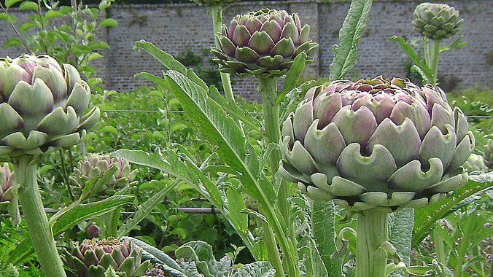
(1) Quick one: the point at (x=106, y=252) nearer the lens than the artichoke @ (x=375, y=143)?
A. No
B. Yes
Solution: A
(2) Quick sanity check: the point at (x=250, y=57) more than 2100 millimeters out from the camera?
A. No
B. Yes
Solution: A
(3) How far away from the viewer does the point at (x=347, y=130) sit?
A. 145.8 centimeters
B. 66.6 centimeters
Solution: B
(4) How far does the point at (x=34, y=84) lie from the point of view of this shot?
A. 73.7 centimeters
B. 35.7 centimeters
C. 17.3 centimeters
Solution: A
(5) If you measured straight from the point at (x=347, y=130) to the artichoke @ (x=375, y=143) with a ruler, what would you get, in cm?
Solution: 1.9 centimeters
